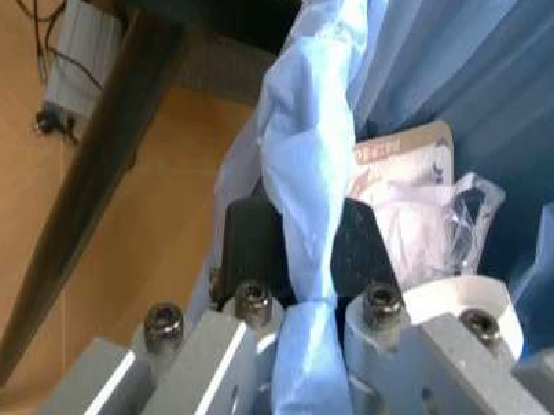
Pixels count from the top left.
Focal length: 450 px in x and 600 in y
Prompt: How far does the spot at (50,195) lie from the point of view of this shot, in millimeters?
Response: Approximately 872 millimeters.

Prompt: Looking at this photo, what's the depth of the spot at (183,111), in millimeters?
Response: Approximately 1150 millimeters.

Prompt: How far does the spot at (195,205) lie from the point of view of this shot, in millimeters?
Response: Approximately 1072 millimeters.

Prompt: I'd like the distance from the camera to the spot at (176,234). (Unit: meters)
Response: Approximately 1.01 meters.

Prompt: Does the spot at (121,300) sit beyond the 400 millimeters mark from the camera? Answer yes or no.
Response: Yes.

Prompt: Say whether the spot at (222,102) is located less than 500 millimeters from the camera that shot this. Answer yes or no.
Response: No.

